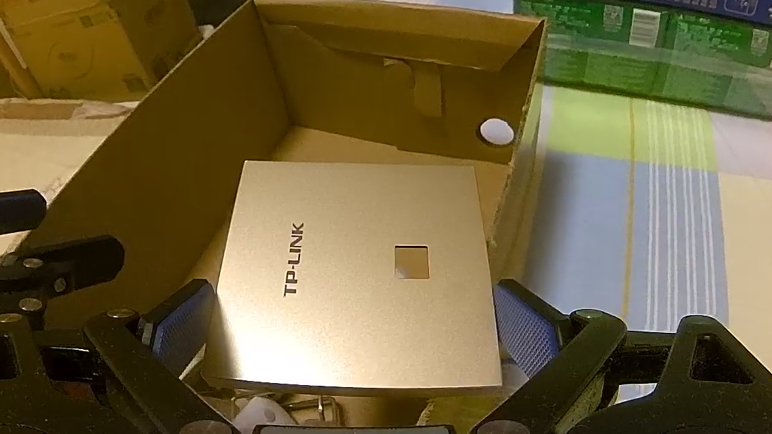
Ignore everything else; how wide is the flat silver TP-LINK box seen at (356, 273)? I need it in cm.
7.8 centimeters
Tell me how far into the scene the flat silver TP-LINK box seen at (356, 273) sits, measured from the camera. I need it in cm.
14.1 centimeters
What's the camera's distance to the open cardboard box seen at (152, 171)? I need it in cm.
29.8 centimeters
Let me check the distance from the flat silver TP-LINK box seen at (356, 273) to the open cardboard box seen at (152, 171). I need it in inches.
8.0 inches
